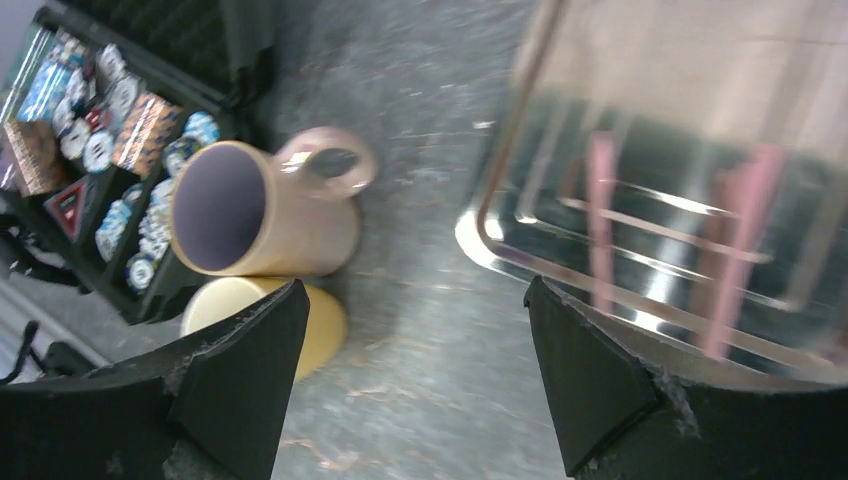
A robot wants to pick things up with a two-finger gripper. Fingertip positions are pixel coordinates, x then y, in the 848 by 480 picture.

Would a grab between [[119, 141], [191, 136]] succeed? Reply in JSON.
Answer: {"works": false, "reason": "slips"}

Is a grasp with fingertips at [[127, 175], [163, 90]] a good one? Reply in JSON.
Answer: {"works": true}

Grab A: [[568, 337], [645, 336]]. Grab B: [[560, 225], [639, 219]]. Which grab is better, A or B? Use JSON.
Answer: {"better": "B", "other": "misses"}

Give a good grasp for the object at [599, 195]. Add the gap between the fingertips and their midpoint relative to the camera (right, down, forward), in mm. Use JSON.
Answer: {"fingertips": [[576, 230], [623, 228]], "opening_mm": 29, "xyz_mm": [118, -8, 287]}

